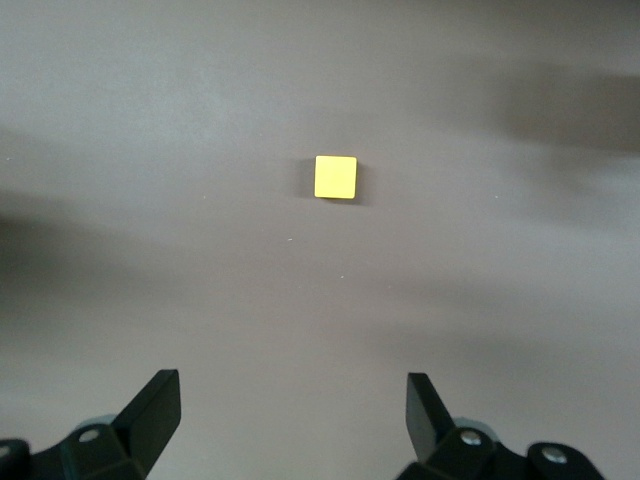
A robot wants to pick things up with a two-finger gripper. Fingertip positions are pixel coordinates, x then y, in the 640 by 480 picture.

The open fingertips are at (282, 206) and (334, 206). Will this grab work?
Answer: No

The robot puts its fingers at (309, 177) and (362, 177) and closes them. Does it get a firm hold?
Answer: Yes

